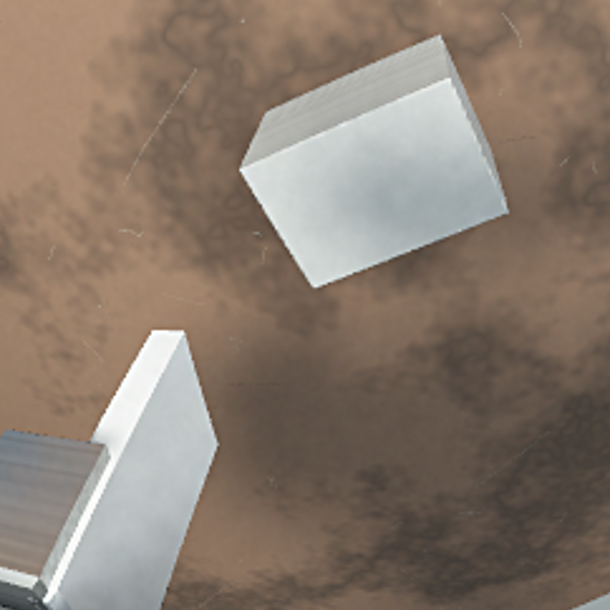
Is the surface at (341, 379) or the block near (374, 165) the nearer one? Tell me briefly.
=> It's the block near (374, 165).
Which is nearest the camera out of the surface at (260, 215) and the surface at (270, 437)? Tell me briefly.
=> Closer: the surface at (260, 215)
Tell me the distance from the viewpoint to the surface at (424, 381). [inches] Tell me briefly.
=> About 9.8 inches.
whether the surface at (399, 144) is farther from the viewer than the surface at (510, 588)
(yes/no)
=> no
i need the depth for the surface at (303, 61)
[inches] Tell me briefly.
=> 7.2 inches from the camera.
